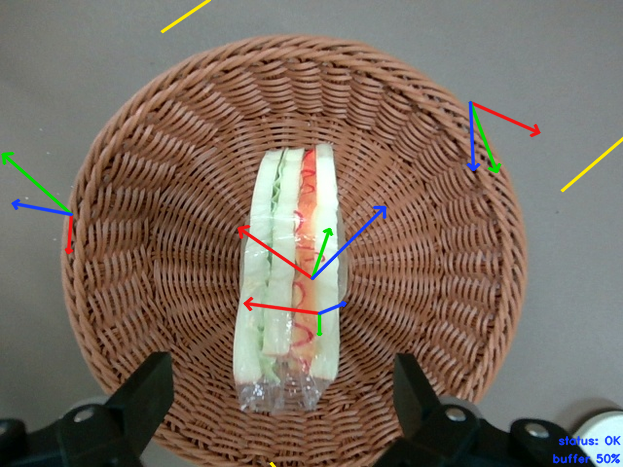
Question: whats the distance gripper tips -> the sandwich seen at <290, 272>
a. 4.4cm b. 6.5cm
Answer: a. 4.4cm

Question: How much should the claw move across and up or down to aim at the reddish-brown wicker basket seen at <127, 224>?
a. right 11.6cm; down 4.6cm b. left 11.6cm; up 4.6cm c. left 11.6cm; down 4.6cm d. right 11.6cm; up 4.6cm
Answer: b. left 11.6cm; up 4.6cm

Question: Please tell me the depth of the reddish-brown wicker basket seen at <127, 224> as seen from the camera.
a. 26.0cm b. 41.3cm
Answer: a. 26.0cm

